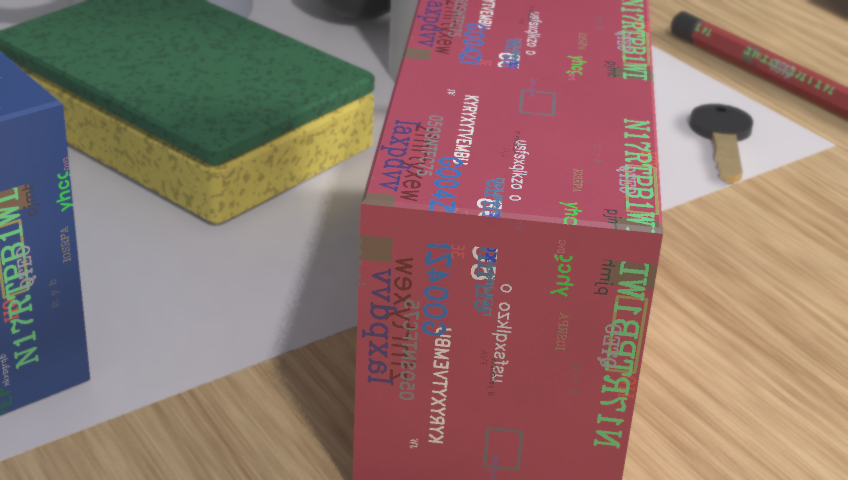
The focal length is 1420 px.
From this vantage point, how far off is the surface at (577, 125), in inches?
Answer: 12 inches.
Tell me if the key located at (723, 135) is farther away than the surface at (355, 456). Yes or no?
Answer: Yes.
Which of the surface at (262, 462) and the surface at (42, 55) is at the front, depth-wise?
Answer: The surface at (262, 462).
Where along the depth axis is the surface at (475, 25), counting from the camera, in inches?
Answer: 14 inches.
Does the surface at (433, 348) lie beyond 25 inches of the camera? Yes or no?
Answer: No.
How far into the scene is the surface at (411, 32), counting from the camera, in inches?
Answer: 13 inches.
